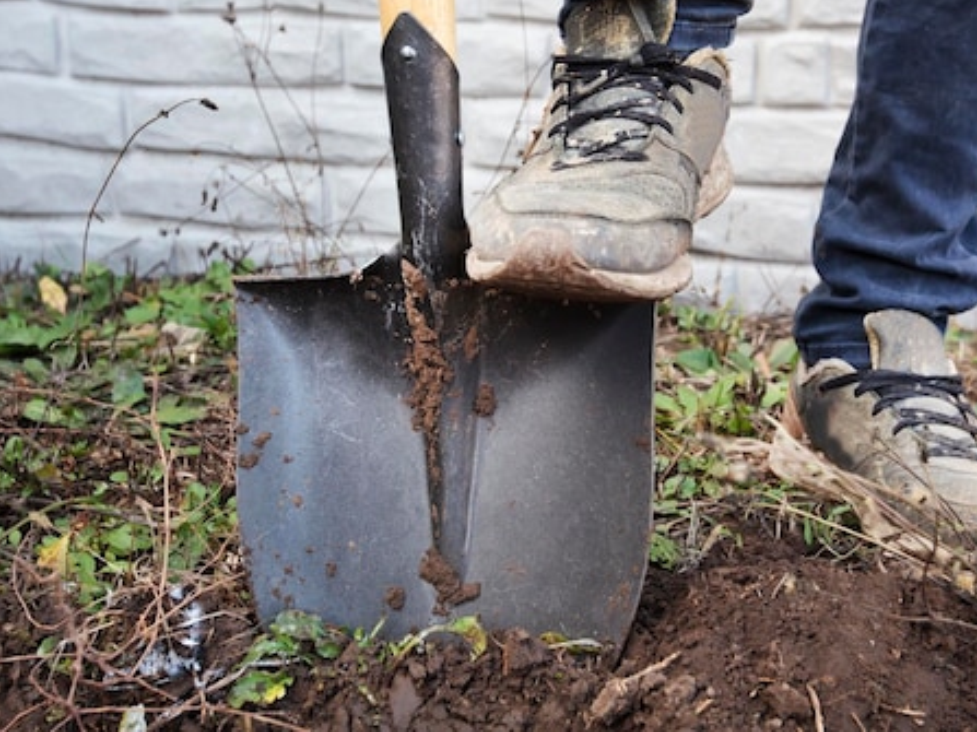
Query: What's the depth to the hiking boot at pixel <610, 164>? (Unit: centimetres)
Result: 101.7
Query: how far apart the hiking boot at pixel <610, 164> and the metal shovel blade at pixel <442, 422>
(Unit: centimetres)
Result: 15.8
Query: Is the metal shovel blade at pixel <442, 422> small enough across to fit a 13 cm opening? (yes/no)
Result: no
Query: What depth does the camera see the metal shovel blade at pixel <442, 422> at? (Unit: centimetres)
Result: 102.7
